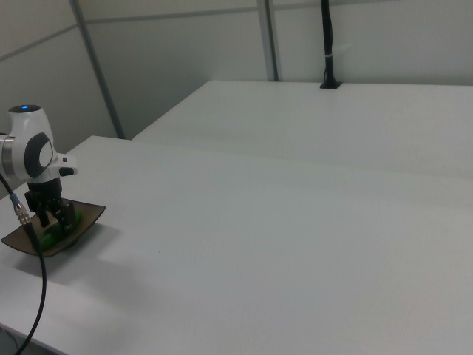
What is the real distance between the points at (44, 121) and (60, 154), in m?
0.117
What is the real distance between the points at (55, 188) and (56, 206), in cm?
4.9
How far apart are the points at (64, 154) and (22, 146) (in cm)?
18.8
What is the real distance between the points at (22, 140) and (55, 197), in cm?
21.4
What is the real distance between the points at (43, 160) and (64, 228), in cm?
25.4
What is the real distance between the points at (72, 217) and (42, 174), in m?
0.145
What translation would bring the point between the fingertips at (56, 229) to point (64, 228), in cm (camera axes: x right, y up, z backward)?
3.5, 0.8, 3.4
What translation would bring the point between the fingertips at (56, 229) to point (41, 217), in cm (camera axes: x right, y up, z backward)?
-3.5, 3.3, 1.0
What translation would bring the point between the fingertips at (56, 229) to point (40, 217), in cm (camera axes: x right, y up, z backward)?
-3.7, 3.5, 1.4
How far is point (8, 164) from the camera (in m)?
0.936
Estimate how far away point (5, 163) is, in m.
0.934
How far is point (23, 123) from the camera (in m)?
0.974
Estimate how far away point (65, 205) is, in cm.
112.2
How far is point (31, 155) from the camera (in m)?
0.944
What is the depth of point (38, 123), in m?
1.002
